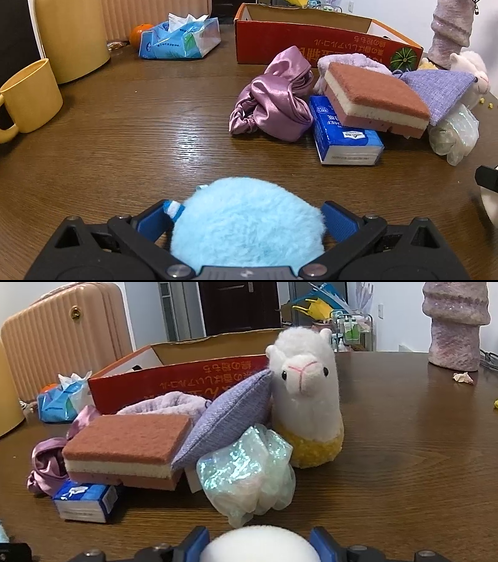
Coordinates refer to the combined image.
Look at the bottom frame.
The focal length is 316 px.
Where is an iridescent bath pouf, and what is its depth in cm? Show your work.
Location: (251, 480)
Edges: (210, 502), (291, 452)
Span in pixels = √((291 − 210)² + (502 − 452)²) = 95 px
Physical span ≈ 5.9 cm
Distance = focal length × physical span ÷ span in pixels = 316 × 5.9 ÷ 95 = 19.6 cm
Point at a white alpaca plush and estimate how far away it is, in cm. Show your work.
Location: (308, 395)
Edges: (271, 401), (339, 392)
Span in pixels = √((339 − 271)² + (401 − 392)²) = 69 px
Physical span ≈ 4.8 cm
Distance = focal length × physical span ÷ span in pixels = 316 × 4.8 ÷ 69 = 22.0 cm
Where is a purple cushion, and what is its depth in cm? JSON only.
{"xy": [230, 416], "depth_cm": 20.7}
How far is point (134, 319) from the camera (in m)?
2.575
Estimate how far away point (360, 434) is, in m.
0.313
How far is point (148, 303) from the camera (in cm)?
285.5
